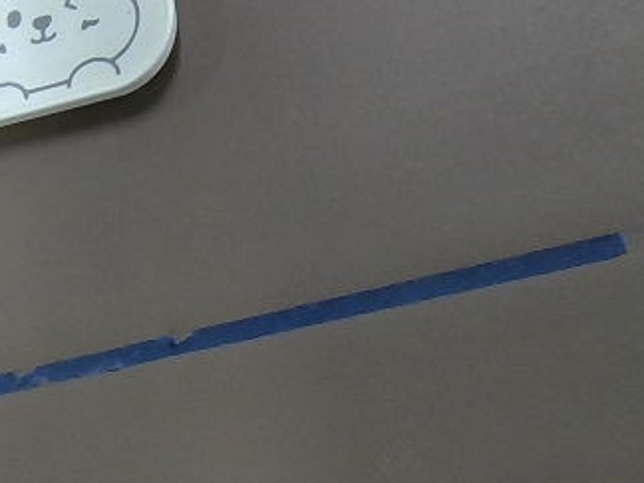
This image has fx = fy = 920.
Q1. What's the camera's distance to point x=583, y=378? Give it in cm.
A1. About 36.5 cm

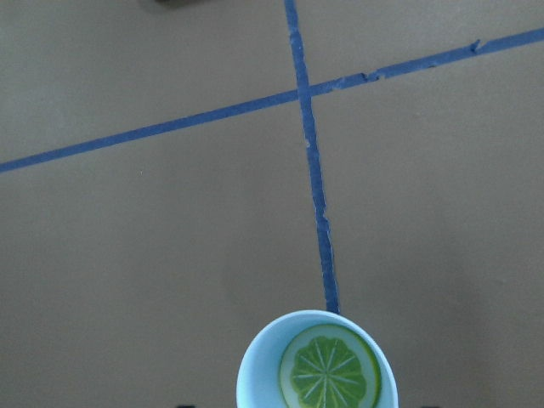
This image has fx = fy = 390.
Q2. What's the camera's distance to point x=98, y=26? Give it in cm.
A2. About 40.1 cm

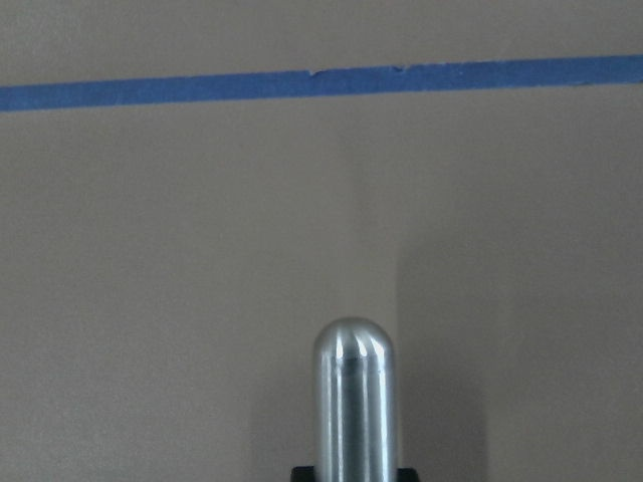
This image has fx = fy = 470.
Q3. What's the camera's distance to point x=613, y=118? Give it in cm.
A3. About 16.7 cm

